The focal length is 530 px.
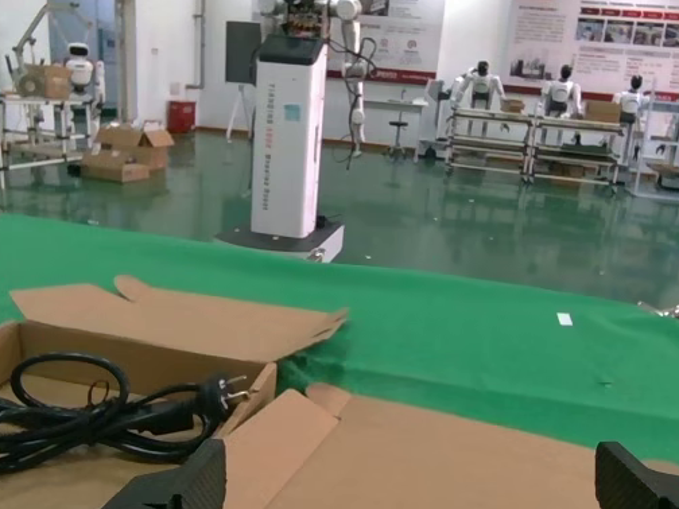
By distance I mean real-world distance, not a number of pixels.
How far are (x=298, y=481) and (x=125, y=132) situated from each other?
17.037ft

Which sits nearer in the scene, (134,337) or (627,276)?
(134,337)

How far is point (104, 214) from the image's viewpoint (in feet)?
12.541

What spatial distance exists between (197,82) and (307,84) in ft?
17.113

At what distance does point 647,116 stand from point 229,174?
4287mm

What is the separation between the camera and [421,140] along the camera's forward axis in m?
6.230

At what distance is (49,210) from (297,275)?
3.655 m

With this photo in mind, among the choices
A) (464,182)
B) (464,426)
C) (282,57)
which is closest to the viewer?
(464,426)

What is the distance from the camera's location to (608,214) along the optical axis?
14.766 feet

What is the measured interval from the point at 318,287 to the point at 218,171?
4.814m

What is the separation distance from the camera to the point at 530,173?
5599 millimetres

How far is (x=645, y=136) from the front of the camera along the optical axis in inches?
205.38

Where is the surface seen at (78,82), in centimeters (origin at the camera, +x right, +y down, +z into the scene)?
(-240.4, -159.0, 493.1)

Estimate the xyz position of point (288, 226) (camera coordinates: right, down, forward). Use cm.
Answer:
(-25.0, -14.0, 266.6)

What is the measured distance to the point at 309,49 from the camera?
95.57 inches

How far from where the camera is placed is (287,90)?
244.1 centimetres

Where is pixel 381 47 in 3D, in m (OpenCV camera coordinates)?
(0.511, -2.485, 6.224)

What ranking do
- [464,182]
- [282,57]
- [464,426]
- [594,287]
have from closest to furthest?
[464,426], [282,57], [594,287], [464,182]

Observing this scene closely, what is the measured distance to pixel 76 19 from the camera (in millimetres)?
5518

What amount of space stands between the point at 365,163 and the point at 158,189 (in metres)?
2.357

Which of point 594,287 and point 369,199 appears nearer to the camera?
point 594,287

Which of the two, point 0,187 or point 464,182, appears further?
point 464,182

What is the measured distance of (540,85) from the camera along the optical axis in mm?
5891
